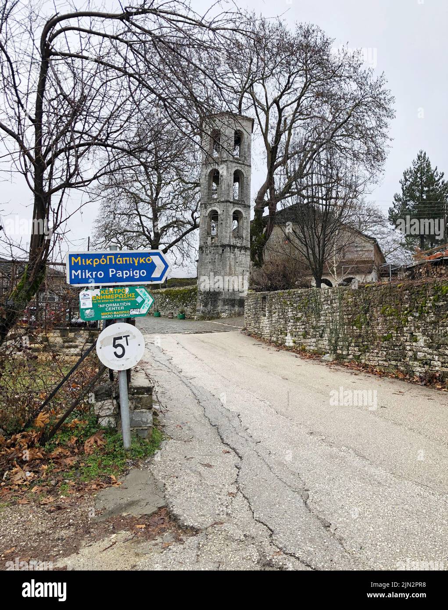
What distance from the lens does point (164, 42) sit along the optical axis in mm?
4164

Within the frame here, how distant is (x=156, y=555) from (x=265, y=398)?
15.5 feet

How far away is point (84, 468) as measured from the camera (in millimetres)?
4051

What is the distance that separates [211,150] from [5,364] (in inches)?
151

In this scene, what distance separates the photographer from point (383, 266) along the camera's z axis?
74.7 feet

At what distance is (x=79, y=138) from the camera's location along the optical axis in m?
4.49

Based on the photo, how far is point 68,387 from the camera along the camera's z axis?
4.95 metres

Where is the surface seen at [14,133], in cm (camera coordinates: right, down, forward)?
(-222, -182, 421)

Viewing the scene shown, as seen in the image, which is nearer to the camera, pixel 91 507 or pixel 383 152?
pixel 91 507

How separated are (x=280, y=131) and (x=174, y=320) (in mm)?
16208

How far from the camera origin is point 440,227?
118 feet

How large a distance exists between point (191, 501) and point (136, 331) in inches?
72.0

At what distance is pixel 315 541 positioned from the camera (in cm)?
283

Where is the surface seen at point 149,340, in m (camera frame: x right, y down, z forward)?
(-3.17, 1.52, 16.84)

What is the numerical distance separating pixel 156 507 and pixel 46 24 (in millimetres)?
5090

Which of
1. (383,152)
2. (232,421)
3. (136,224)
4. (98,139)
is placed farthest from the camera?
(136,224)

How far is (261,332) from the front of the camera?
18.8m

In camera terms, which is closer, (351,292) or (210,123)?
(210,123)

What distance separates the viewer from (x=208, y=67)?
4441 millimetres

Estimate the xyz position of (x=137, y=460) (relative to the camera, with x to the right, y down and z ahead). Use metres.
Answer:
(-0.93, 1.67, 4.26)

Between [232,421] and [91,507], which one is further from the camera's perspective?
[232,421]

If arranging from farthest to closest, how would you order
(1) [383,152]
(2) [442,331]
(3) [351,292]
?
(1) [383,152], (3) [351,292], (2) [442,331]

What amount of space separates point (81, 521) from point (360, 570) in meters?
2.12
